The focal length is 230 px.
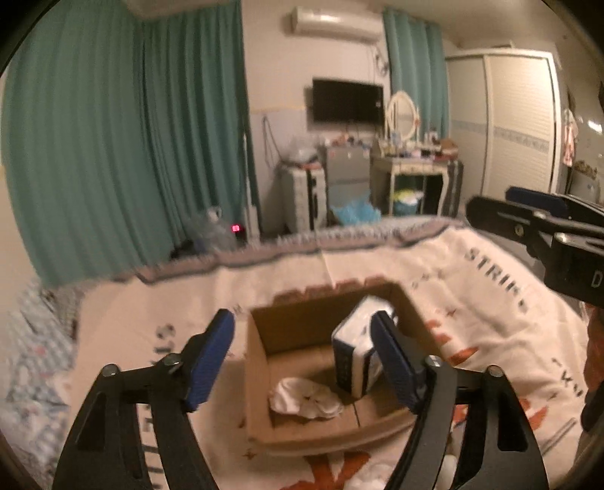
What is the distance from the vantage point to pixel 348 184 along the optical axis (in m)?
1.79

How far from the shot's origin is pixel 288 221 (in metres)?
2.05

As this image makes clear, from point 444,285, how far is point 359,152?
1551 mm

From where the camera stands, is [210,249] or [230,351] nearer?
[230,351]

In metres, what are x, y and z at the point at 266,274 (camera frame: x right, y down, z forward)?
(-0.076, 0.051, 0.519)

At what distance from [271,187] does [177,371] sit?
2.07m

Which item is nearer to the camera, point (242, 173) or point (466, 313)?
point (466, 313)

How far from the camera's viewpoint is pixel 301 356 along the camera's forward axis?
345 mm

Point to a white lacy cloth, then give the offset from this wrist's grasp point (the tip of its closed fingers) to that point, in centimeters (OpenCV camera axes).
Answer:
(305, 399), offset (0.7, 15.9, 13.2)

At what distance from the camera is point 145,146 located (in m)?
1.47

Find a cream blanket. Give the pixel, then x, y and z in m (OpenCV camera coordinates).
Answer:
(490, 301), at (0.366, 0.095, 0.327)

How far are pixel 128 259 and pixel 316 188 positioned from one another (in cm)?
140.9

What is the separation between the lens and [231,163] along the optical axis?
6.211 ft

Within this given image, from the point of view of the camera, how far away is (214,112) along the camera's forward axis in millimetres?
1646

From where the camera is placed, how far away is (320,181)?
170.1 centimetres

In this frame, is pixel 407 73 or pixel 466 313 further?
pixel 407 73

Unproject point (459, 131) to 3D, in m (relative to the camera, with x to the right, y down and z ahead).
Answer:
(1.739, -1.328, 1.844)

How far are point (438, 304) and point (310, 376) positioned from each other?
29.2 cm

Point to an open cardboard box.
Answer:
(261, 381)

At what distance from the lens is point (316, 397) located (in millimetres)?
265
